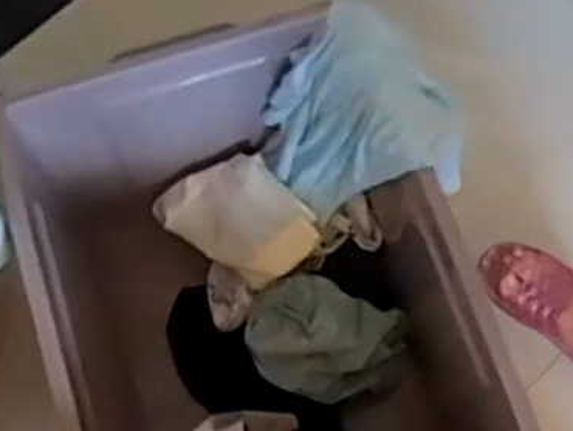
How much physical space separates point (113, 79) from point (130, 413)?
36.1 centimetres

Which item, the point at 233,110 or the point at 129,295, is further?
the point at 129,295

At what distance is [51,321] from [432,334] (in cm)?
40.3

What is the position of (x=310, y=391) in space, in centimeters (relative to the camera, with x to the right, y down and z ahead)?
(2.6, 19.1, 97.8)

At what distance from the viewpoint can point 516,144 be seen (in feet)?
3.52

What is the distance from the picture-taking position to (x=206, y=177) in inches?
39.98

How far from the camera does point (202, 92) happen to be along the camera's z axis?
0.92m

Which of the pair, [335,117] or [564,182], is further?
[564,182]

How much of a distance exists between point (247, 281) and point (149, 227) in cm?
16.0

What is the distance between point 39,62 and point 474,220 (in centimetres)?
58.2

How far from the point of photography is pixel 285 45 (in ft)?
2.92

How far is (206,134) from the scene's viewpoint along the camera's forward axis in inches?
39.51

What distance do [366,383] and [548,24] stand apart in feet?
1.90

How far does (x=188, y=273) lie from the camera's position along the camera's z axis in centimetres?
111.7

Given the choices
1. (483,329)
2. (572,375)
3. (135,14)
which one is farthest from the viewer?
(135,14)

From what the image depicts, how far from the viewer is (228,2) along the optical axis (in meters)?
1.24

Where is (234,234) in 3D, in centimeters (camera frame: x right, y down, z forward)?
(-5.7, 2.1, 99.8)

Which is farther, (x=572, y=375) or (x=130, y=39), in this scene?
(x=130, y=39)

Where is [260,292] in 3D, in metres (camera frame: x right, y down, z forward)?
(-0.028, 0.083, 0.986)

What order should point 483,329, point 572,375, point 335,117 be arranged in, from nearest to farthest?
point 483,329 → point 335,117 → point 572,375

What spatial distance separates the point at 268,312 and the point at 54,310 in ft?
0.83

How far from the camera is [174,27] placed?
122.3cm

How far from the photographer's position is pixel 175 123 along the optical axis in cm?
96.3
